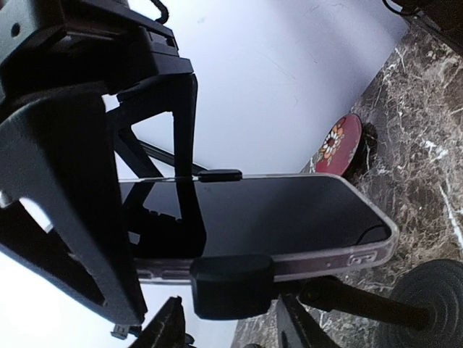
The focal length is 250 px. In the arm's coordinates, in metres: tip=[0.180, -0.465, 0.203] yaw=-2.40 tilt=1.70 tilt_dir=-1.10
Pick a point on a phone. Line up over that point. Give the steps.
Phone: pixel (317, 226)
Where the gripper would land: (456, 345)
Gap right in the image ≈ 0.044 m (measured in the arm's xy plane; from this camera angle, the point appears left of the landing spot)
Gap up in the image ≈ 0.005 m
Image right, in the arm's axes = (cos(yaw), sin(yaw)) = (cos(-2.40), sin(-2.40)) = (-0.737, -0.675)
Image up, in the arm's axes = (-sin(yaw), cos(yaw)) = (0.675, -0.737)
Move = gap right × image right + gap up × image up = 0.044 × (-0.737, -0.675) + 0.005 × (0.675, -0.737) = (-0.029, -0.033) m
Goal = tip + move = (0.180, -0.465) + (-0.029, -0.033) = (0.151, -0.498) m
Distance to move = √((-0.029)² + (-0.033)²) = 0.044 m
Lined up before moving (within 0.02 m)? 0.044 ≥ 0.02, so no
